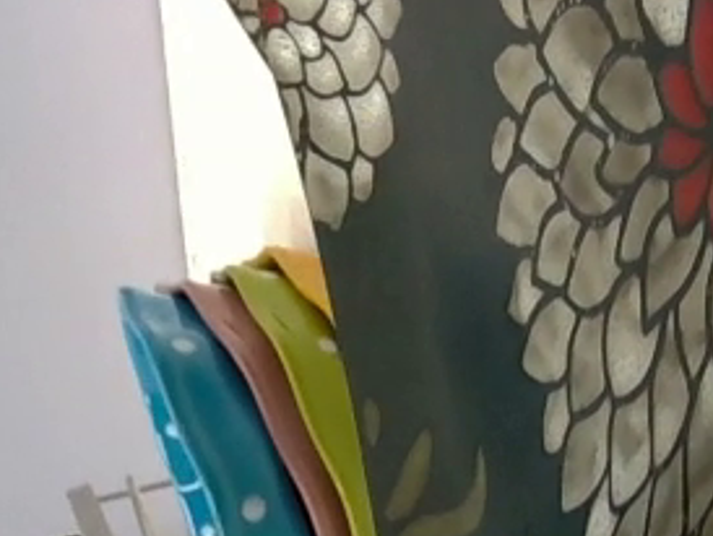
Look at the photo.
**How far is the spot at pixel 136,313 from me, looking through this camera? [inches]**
The camera is 13.2in from the spot at pixel 136,313.

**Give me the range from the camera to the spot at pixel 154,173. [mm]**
It's roughly 567mm from the lens.

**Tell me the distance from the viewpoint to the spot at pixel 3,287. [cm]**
Somewhere near 58.1cm.

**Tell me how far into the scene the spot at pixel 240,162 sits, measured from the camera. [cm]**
Approximately 45.5cm.

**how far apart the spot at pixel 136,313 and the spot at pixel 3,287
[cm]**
Just about 27.7cm.

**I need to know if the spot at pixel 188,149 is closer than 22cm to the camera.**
Nope.

